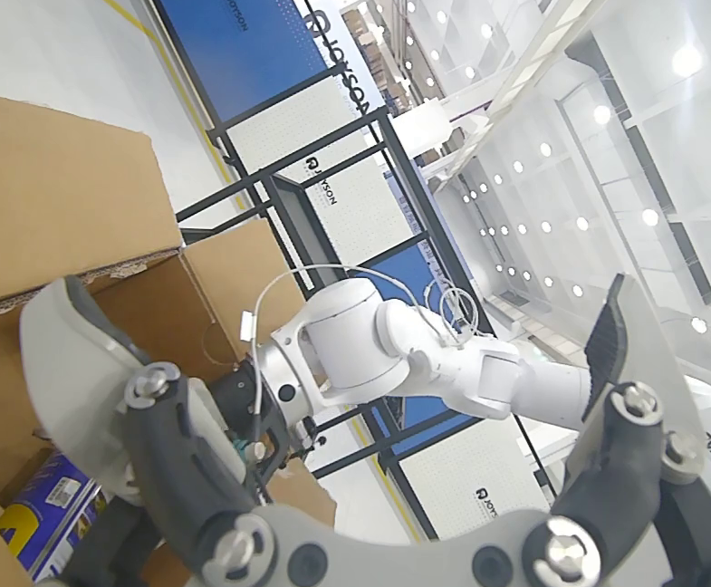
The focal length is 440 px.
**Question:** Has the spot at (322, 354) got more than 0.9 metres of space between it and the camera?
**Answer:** No

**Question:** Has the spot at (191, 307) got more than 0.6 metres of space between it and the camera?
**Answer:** No

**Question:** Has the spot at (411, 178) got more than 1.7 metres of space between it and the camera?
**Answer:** No

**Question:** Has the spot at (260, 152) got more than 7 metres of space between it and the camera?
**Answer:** No

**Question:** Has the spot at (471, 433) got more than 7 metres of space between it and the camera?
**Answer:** No

